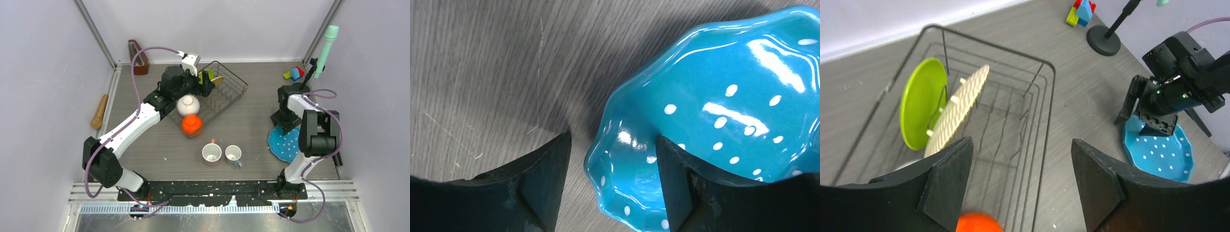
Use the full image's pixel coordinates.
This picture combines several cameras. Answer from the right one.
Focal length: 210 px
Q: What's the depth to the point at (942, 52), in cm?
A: It's 47.8 cm away.
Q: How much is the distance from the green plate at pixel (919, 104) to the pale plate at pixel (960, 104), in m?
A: Best guess: 0.086 m.
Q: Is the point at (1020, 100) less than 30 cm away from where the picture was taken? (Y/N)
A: N
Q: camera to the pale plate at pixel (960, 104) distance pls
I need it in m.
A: Its depth is about 0.278 m.
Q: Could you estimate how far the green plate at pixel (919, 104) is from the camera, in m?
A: Roughly 0.318 m.
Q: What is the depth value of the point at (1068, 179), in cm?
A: Roughly 43.4 cm.
